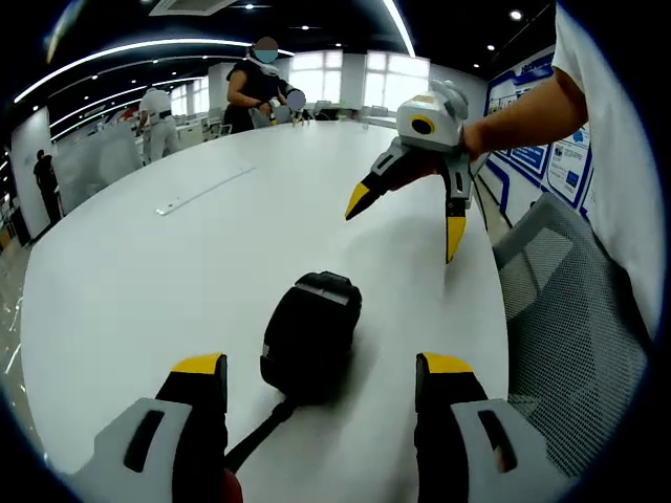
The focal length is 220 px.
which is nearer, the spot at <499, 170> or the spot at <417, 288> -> the spot at <417, 288>
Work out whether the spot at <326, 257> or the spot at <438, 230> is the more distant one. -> the spot at <438, 230>
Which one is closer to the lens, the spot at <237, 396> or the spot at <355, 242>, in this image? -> the spot at <237, 396>
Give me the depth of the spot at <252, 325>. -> 19.6 centimeters
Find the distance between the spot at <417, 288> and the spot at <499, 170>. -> 354.9 centimeters
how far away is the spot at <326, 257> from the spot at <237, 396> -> 19.1 centimeters
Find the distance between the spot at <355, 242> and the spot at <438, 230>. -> 16.5 centimeters
